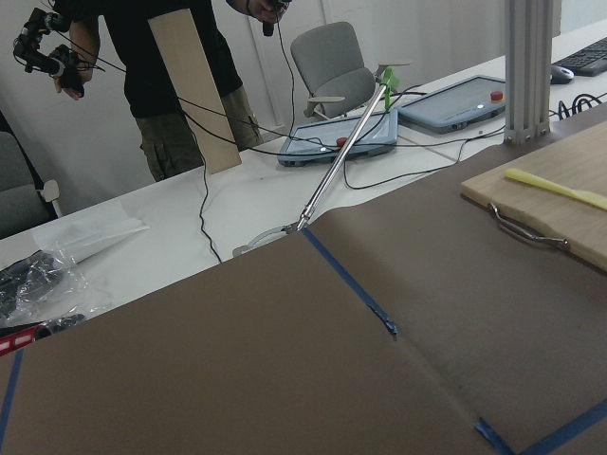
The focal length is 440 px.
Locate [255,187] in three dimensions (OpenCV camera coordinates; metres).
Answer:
(-0.115, -0.101, 1.046)

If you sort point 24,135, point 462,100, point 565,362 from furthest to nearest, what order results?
point 24,135
point 462,100
point 565,362

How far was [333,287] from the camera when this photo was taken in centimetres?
51.1

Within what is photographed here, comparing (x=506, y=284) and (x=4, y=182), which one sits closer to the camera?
(x=506, y=284)

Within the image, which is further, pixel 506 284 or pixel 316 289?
pixel 316 289

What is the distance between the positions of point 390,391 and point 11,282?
749 mm

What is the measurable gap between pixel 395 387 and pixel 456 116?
2.726 ft

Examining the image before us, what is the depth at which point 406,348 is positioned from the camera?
41.5 cm

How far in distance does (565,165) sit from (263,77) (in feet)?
6.812

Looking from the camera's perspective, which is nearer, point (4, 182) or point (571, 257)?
point (571, 257)

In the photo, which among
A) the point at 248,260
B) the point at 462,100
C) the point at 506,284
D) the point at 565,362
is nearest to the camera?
the point at 565,362

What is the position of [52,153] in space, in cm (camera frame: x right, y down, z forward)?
(-124.1, -38.0, 217.4)

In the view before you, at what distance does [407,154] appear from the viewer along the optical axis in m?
0.996

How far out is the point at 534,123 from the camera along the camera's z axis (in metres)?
0.677

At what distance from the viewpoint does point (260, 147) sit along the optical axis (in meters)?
1.258

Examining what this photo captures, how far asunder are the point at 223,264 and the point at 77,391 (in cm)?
22.6

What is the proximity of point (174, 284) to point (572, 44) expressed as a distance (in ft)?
4.835

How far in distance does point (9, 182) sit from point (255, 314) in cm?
184.7

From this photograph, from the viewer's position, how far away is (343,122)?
1.176m

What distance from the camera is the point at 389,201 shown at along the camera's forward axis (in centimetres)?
64.2

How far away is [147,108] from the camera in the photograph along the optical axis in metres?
1.442

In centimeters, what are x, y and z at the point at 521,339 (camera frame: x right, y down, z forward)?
(19.3, 9.8, 39.2)

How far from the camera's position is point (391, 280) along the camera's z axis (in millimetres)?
498
